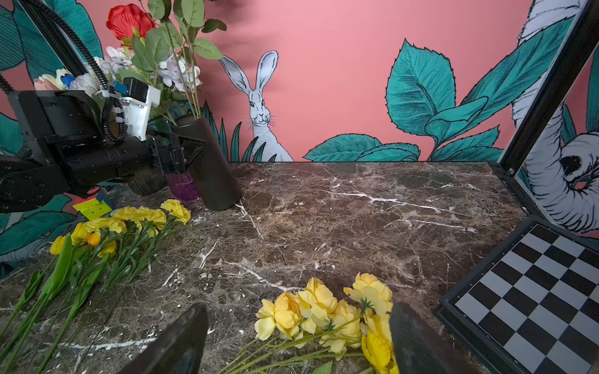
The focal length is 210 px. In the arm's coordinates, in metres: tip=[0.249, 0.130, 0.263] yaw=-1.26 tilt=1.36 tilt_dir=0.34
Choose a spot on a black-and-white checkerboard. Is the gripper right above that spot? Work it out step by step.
Black-and-white checkerboard: at (531, 291)
Going straight down, the gripper lands: below the picture
Error right in the picture ≈ 0.290 m
Error up in the picture ≈ 0.101 m
Picture right, in the arm's axes = (cos(yaw), sin(yaw)) = (cos(-1.26), sin(-1.26)) = (0.306, -0.952)
Picture up, in the arm's axes = (-sin(yaw), cos(yaw)) = (0.952, 0.306)
Move = error right × picture right + error up × picture up = 0.290 × (0.306, -0.952) + 0.101 × (0.952, 0.306) = (0.185, -0.245) m
Goal = tip + move = (0.249, 0.130) + (0.185, -0.245) = (0.434, -0.115) m
Length of the move = √(0.185² + (-0.245)²) = 0.307 m
Lined up (within 0.02 m)? 0.307 ≥ 0.02, so no
